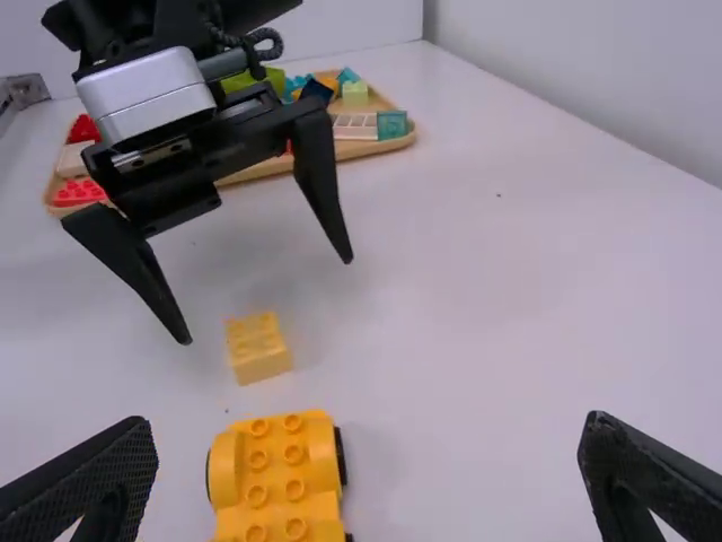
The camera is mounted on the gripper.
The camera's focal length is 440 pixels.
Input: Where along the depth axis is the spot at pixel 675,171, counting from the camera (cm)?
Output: 41.6
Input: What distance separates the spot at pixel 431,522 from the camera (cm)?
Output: 19.5
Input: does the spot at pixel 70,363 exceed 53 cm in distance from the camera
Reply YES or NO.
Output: NO
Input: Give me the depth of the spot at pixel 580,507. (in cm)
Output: 19.6
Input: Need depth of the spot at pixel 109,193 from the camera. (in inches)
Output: 8.6
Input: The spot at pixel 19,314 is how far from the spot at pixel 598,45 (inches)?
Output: 24.2
